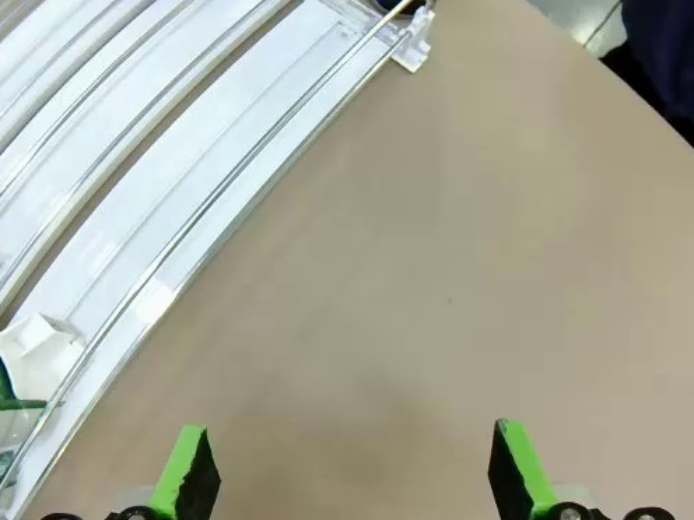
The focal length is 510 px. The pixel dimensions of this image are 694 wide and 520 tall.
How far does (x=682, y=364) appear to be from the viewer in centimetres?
27.8

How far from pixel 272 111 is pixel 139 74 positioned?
0.273ft

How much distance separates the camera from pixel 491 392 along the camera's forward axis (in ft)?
0.846

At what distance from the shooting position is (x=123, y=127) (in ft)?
0.813

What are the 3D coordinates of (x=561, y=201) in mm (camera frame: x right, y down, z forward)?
(129, -36, 288)

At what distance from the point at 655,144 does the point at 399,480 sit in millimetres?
283

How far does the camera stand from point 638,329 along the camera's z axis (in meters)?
0.279

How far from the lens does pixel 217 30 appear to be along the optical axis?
279mm

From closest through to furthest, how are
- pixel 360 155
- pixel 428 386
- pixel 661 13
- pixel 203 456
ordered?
pixel 203 456 < pixel 428 386 < pixel 360 155 < pixel 661 13

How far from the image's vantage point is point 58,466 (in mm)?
219

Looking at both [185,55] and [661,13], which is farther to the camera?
[661,13]

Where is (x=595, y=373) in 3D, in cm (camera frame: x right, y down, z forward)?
(14.4, 6.6, 26.8)

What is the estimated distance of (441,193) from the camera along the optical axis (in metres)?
0.278

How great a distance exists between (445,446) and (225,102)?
0.717 ft

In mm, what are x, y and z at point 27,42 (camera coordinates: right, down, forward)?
(-205, -140, 260)

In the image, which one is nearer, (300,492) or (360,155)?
(300,492)

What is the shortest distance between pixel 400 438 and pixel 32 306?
201 millimetres

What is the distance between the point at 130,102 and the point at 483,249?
0.214m

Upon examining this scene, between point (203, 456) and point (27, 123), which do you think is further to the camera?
point (27, 123)

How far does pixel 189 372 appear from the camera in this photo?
23.9 cm

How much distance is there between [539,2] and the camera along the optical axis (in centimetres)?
146.9

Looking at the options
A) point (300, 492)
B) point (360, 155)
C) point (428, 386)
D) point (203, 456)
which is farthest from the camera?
point (360, 155)

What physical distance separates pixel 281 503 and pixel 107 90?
0.244m
